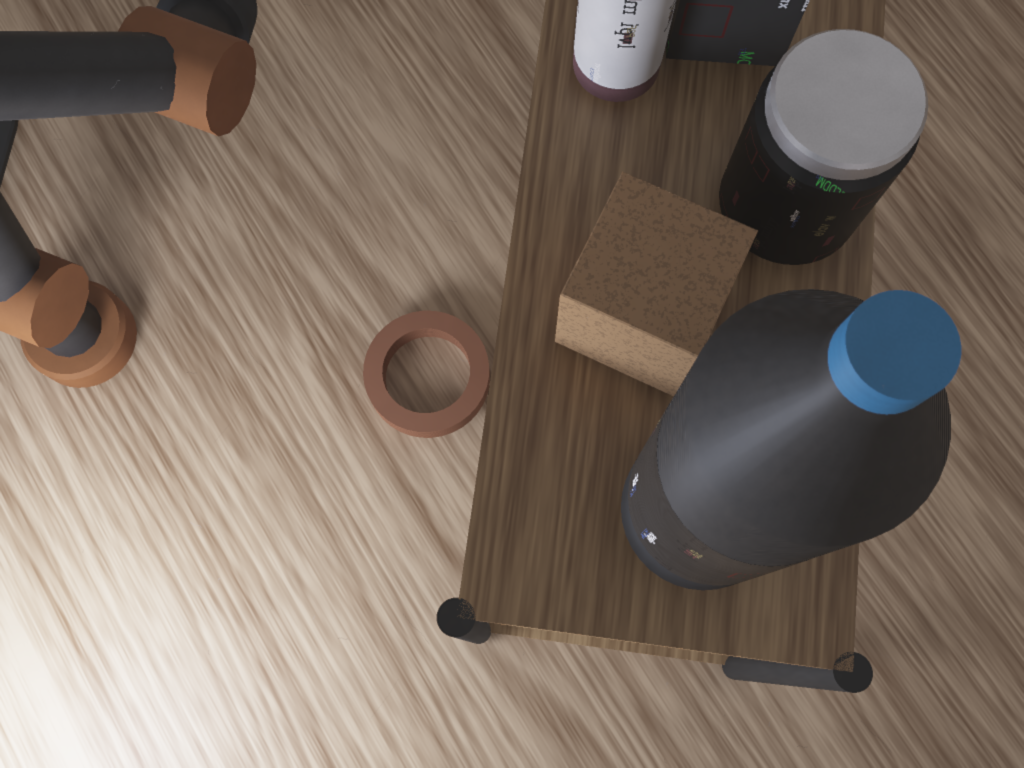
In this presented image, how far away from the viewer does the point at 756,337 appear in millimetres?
325

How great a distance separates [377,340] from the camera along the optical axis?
0.894 meters

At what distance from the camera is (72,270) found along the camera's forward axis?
0.787 m

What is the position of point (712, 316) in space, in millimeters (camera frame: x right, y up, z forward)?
(100, 34, 511)

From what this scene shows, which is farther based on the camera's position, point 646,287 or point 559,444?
point 559,444

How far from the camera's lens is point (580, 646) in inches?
33.47

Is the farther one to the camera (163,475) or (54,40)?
(163,475)

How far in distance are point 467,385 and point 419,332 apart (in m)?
0.067

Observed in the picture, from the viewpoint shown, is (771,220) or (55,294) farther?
(55,294)

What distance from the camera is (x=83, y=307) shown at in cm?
82.2

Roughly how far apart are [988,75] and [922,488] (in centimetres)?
80.2

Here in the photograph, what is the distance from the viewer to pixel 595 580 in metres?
0.558

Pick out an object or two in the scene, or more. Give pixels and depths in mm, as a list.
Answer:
- bottle (795, 436): 303 mm

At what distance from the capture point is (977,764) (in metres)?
0.824

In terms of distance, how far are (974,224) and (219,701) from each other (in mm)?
785

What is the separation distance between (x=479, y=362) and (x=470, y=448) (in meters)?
0.075

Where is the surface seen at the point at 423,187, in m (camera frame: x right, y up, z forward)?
(-0.082, 0.183, 0.957)

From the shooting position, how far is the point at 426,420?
87.5 centimetres
